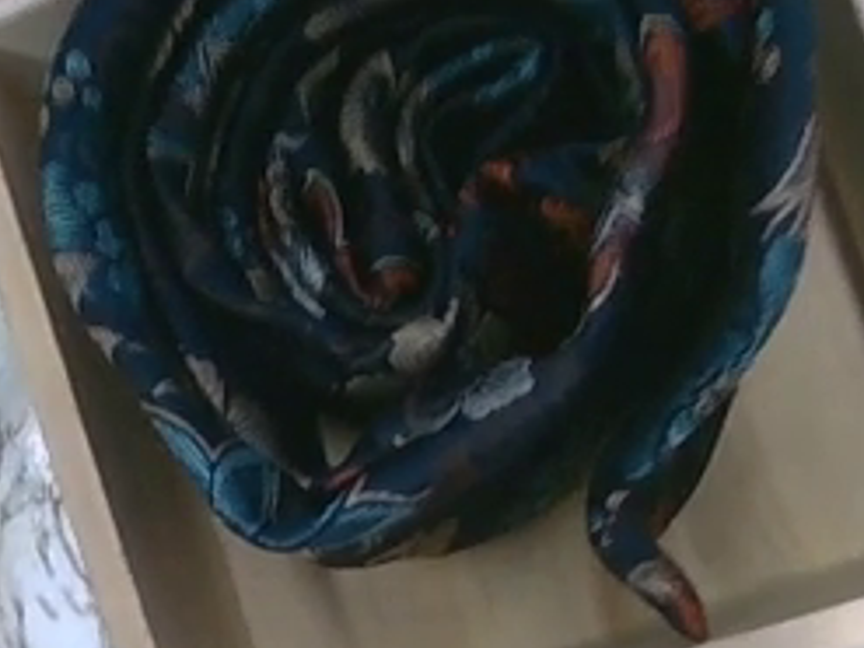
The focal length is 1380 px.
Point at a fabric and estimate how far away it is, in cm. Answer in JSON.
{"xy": [428, 99], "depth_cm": 17.5}
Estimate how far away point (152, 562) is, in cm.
18.7
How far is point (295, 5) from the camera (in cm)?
16.7
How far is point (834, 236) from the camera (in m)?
0.20
